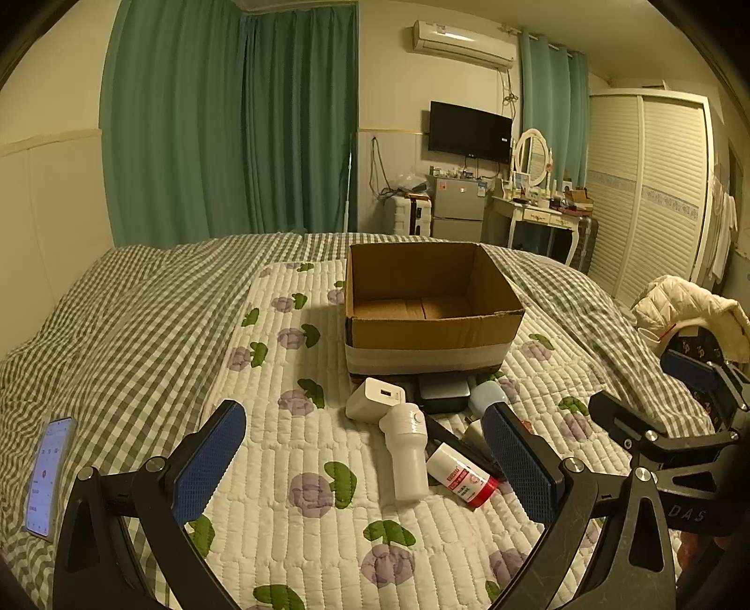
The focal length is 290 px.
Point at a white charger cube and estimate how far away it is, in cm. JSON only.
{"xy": [372, 399], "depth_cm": 29.1}
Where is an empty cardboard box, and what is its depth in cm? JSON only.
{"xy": [431, 323], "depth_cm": 30.7}
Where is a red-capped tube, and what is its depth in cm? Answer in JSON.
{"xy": [462, 476], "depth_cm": 24.0}
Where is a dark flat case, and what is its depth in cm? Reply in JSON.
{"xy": [443, 391], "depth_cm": 34.0}
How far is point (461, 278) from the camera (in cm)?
48.8
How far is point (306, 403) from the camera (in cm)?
32.7
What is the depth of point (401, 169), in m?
2.102
